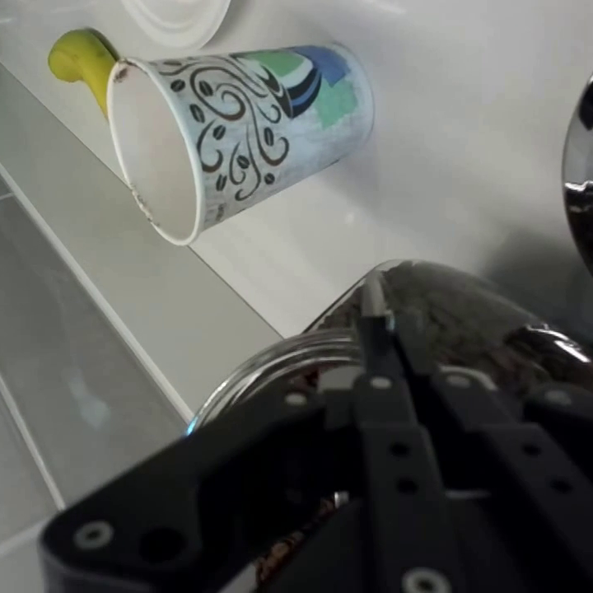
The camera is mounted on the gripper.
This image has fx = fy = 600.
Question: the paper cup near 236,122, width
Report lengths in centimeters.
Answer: 7.1 centimeters.

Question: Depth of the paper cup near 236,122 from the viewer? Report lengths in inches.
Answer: 10.3 inches.

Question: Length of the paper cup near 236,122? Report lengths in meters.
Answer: 0.130 meters.

